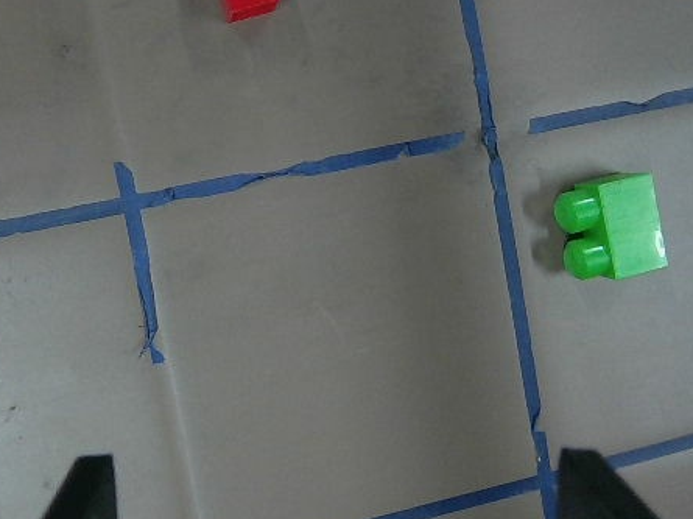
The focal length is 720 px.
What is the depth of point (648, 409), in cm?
50.9
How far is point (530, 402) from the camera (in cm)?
49.6
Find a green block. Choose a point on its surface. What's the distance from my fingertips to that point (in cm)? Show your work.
Where the fingertips would meet: at (332, 468), depth ~ 16.0 cm
Green block: at (609, 215), depth ~ 45.9 cm
Ahead = object depth - fingertip depth = 45.9 - 16.0 = 29.9 cm
Right of the fingertips ~ 19.8 cm
Down from the fingertips ~ -5.2 cm
Distance = sqrt(ahead**2 + right**2 + down**2) = sqrt(29.9**2 + 19.8**2 + (-5.2)**2) = 36.2 cm
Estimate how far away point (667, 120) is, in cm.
49.8
